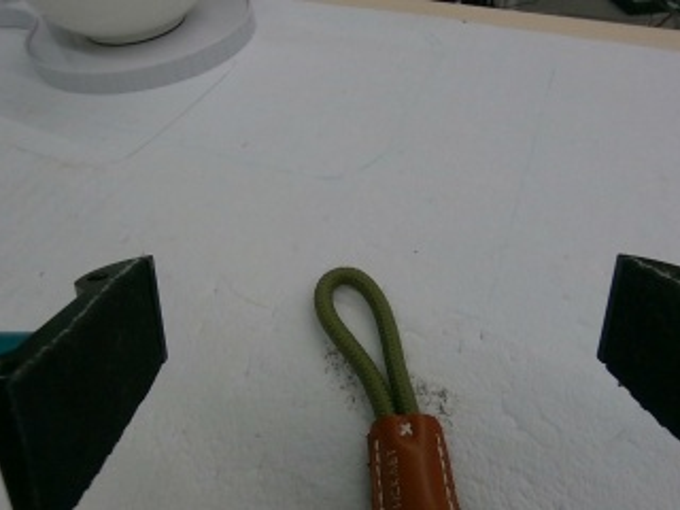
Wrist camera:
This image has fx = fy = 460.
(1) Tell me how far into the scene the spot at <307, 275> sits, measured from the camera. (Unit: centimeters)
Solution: 19.8 cm.
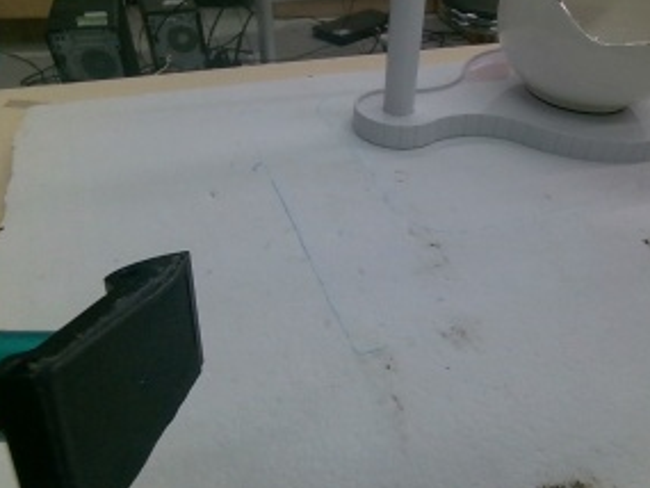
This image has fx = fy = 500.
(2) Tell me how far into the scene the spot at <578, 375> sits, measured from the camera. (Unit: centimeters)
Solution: 18.6 cm.
